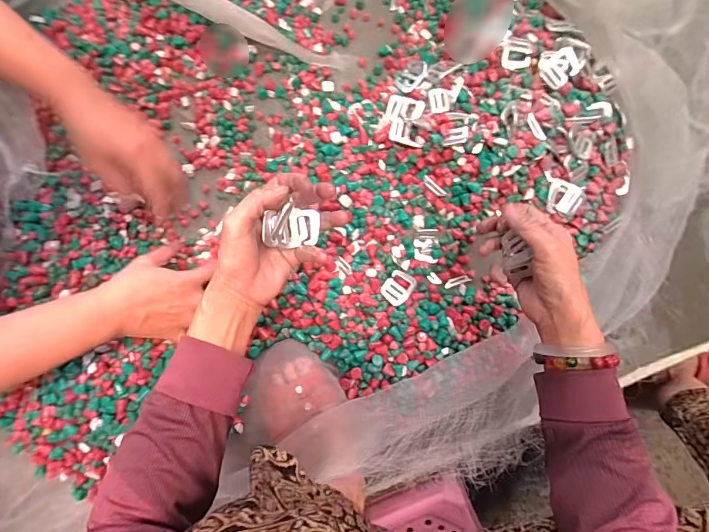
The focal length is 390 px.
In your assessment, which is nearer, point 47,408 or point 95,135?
point 95,135

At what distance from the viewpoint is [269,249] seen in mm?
365

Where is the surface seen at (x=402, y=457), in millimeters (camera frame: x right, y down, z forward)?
(51, 204, 416)

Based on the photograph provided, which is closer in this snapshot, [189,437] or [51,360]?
[189,437]

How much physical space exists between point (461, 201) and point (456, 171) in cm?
3.9

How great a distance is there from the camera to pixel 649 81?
467 mm

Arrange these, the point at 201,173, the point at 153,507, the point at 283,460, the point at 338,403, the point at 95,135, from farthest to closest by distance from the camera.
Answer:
the point at 201,173
the point at 338,403
the point at 95,135
the point at 283,460
the point at 153,507

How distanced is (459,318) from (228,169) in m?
0.364

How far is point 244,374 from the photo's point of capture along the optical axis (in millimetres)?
348

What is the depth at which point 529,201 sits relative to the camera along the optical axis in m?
0.500

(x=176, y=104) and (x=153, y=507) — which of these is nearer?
(x=153, y=507)

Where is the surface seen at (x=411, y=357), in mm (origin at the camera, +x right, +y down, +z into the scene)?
(72, 116, 495)

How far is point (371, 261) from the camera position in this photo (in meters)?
0.505

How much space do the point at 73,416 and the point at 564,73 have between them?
0.738 metres

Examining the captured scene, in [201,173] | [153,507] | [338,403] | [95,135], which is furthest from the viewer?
[201,173]

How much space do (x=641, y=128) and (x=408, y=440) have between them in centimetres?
47.4

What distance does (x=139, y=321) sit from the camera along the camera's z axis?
0.415 meters

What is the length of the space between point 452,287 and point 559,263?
19.6 cm

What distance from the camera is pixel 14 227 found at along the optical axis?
49.0cm

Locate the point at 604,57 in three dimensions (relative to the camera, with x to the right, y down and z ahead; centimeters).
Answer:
(31.9, -26.7, 50.0)

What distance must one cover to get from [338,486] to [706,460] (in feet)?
1.264

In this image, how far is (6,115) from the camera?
477mm

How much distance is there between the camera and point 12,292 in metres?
0.482
